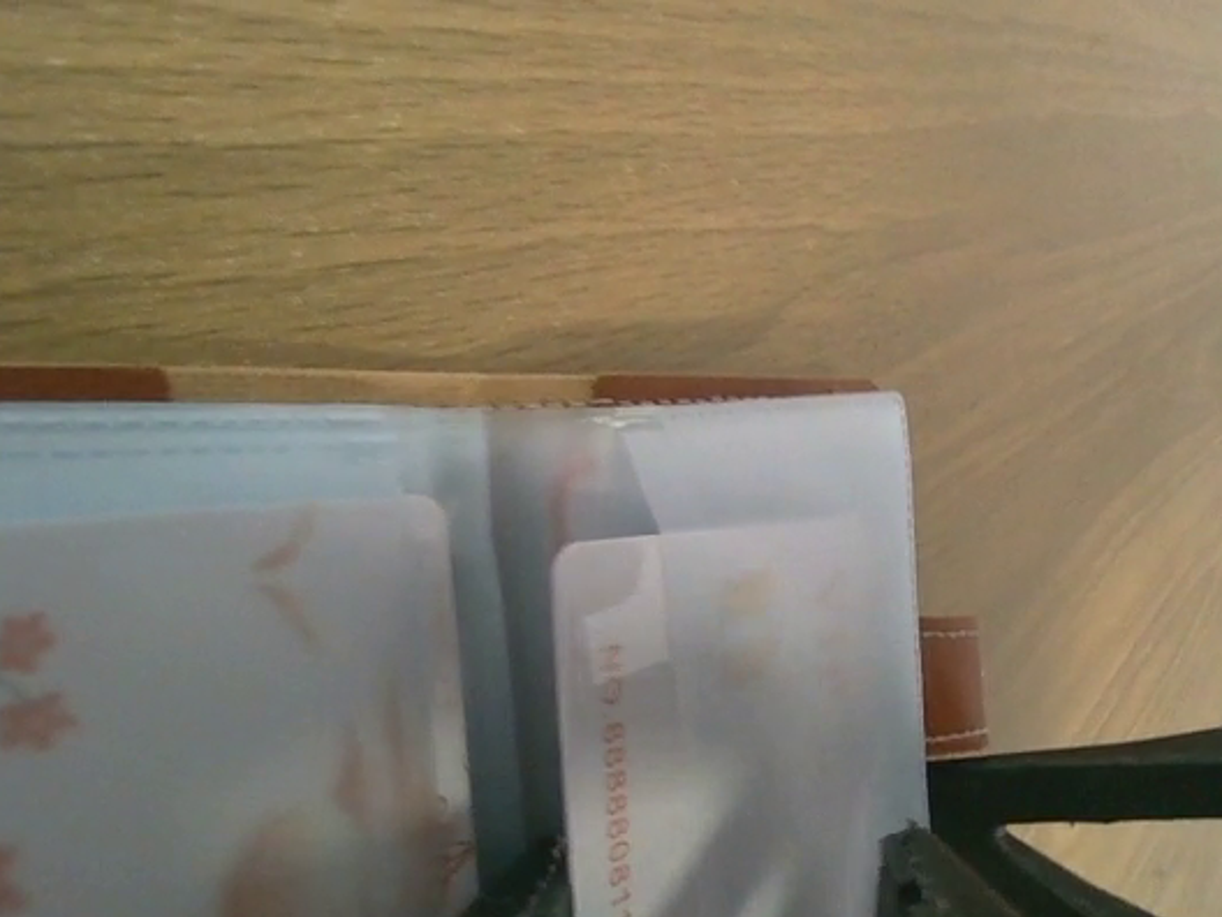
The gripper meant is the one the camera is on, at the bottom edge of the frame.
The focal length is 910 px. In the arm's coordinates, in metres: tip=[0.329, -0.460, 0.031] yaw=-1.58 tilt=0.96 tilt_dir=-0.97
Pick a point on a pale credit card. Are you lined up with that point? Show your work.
Pale credit card: at (741, 758)
Spot straight below the gripper: (715, 886)
Gap right in the picture ≈ 0.004 m
Gap up in the picture ≈ 0.013 m
Picture right, in the arm's axes = (cos(yaw), sin(yaw)) = (cos(-1.58), sin(-1.58)) = (-0.009, -1.000)
Picture up, in the arm's axes = (-sin(yaw), cos(yaw)) = (1.000, -0.009)
Move = gap right · picture right + gap up · picture up = 0.004 · (-0.009, -1.000) + 0.013 · (1.000, -0.009) = (0.013, -0.004) m
New position = tip + move = (0.329, -0.460) + (0.013, -0.004) = (0.342, -0.464) m
Length of the move = √(0.013² + (-0.004)²) = 0.014 m
Lined up (within 0.02 m)? 0.014 < 0.02, so yes
